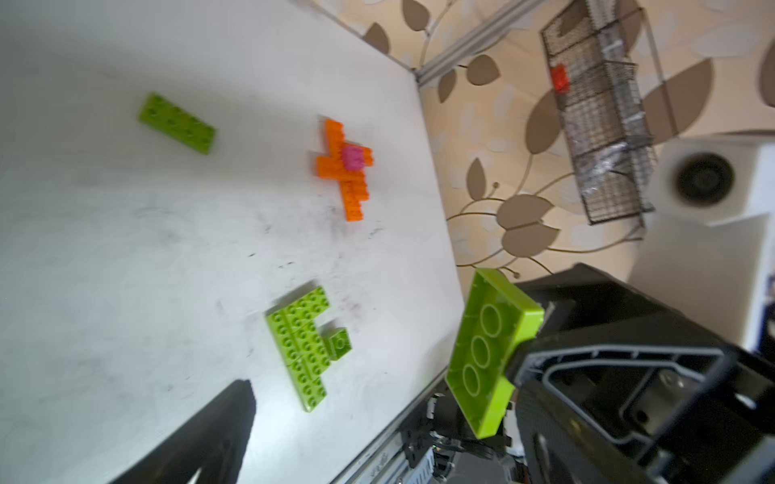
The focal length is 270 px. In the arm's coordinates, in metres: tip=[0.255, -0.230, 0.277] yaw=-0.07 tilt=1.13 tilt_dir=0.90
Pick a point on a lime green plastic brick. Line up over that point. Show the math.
Lime green plastic brick: at (501, 316)
Where the gripper would land: (172, 370)
Offset right in the image ≈ 0.038 m
Offset up in the image ≈ 0.026 m
Image right, in the arm's axes = (cos(yaw), sin(yaw)) = (cos(-0.07), sin(-0.07)) = (0.998, -0.070)
Image up, in the arm's axes = (-sin(yaw), cos(yaw)) = (0.070, 0.998)
Move = offset right × image right + offset up × image up = 0.038 × (0.998, -0.070) + 0.026 × (0.070, 0.998) = (0.040, 0.023) m
Target = tip + move = (0.255, -0.230) + (0.040, 0.023) = (0.295, -0.207) m
Length of the move = √(0.040² + 0.023²) = 0.046 m
Lined up before the move (within 0.02 m)? 0.046 ≥ 0.02, so no
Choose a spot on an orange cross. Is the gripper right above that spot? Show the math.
Orange cross: at (332, 170)
Where the gripper would land: (172, 370)
Offset right in the image ≈ 0.139 m
Offset up in the image ≈ 0.264 m
Image right, in the arm's axes = (cos(yaw), sin(yaw)) = (cos(-0.07), sin(-0.07)) = (0.998, -0.070)
Image up, in the arm's axes = (-sin(yaw), cos(yaw)) = (0.070, 0.998)
Move = offset right × image right + offset up × image up = 0.139 × (0.998, -0.070) + 0.264 × (0.070, 0.998) = (0.157, 0.254) m
Target = tip + move = (0.255, -0.230) + (0.157, 0.254) = (0.412, 0.024) m
Length of the move = √(0.157² + 0.254²) = 0.299 m
Lined up (within 0.02 m)? 0.299 ≥ 0.02, so no
